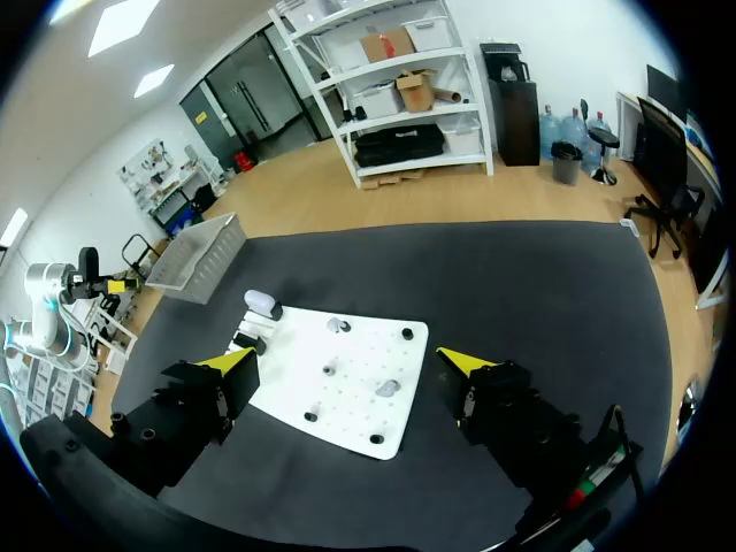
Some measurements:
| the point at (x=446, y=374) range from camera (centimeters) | 8.8 |
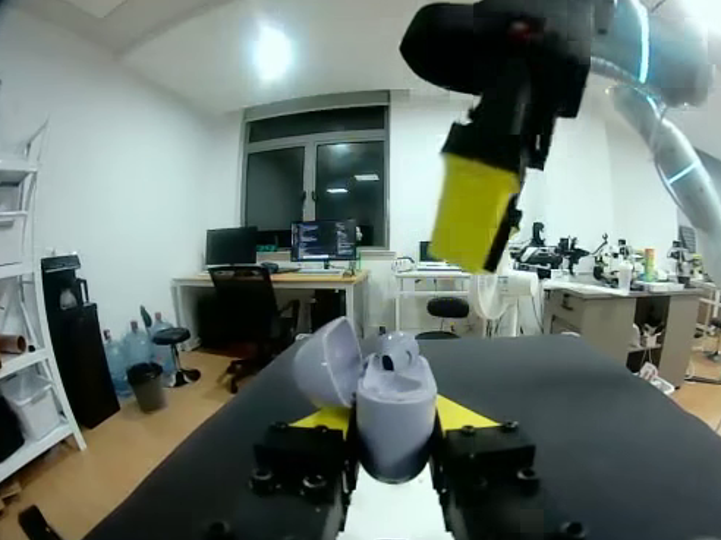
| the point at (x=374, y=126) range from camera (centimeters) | 290.9 |
